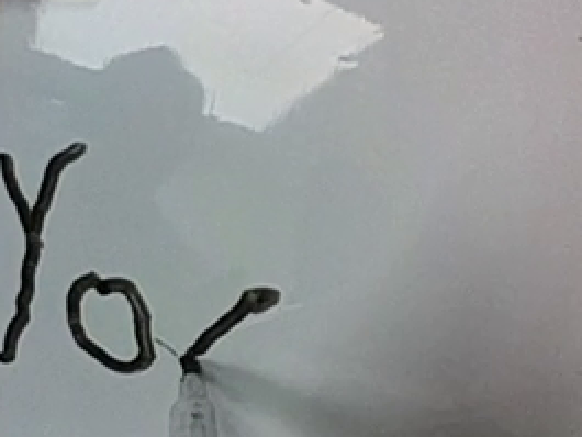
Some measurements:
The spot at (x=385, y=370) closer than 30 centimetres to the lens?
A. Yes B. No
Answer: A.
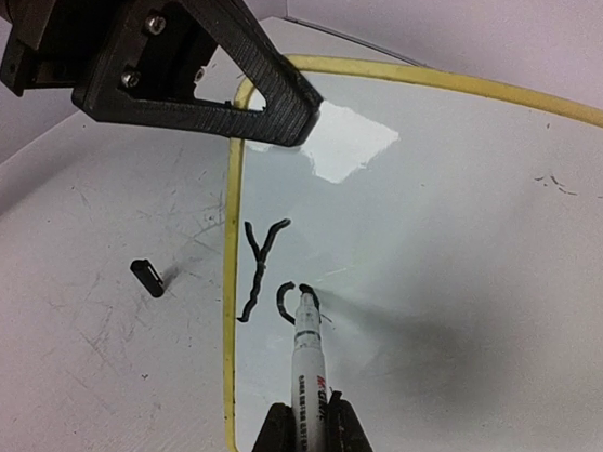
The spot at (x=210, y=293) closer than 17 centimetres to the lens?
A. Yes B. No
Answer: B.
